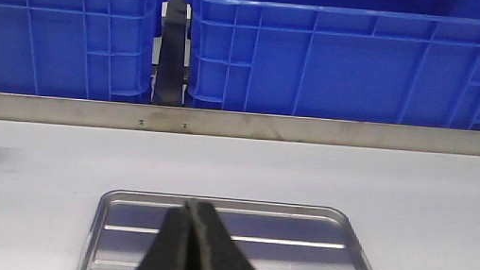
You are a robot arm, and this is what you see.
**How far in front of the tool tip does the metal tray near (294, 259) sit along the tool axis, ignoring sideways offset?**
0.234 m or so.

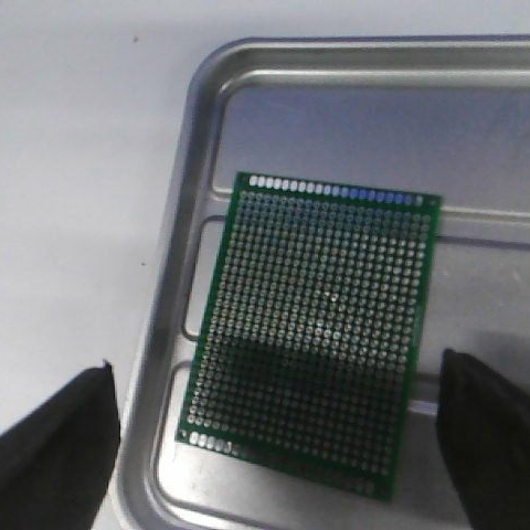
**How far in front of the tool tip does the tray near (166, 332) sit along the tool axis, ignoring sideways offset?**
0.045 m or so.

